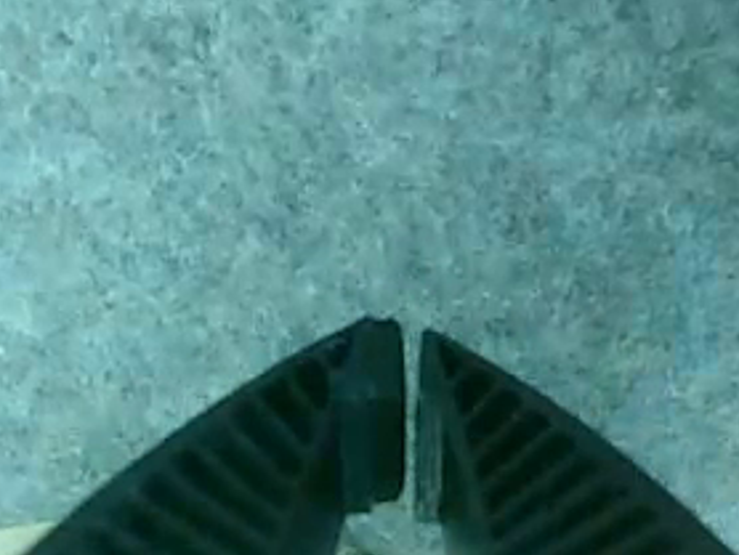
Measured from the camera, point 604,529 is 10 cm away.
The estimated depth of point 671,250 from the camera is 20 cm.
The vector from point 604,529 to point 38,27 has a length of 14 cm.
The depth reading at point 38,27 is 20 cm.
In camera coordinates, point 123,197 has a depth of 21 cm.
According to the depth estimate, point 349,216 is 20 cm from the camera.
